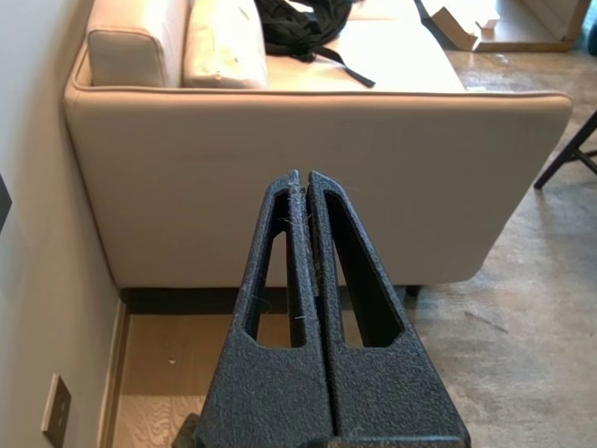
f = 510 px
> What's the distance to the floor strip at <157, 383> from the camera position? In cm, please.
116.6
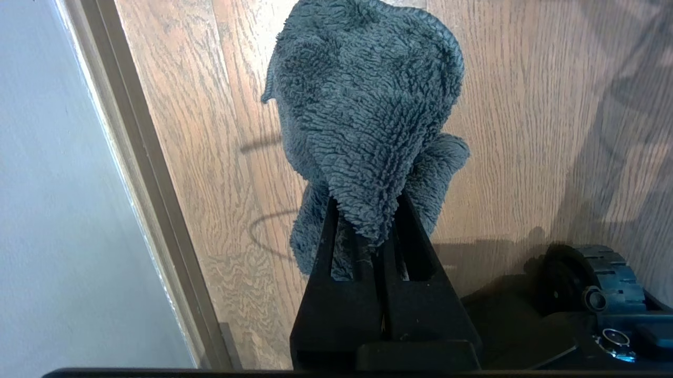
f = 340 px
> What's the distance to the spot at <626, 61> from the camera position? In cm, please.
42.6
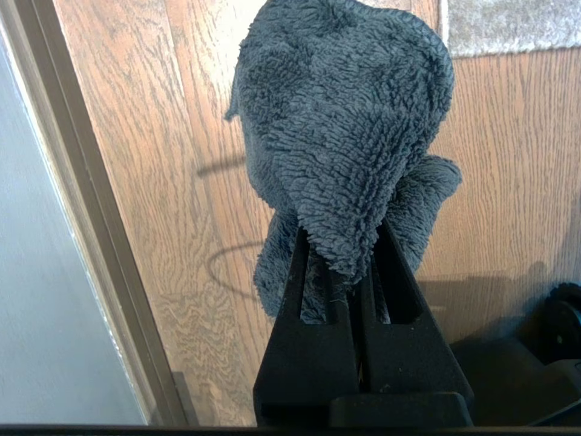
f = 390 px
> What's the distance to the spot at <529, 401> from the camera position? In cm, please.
35.3
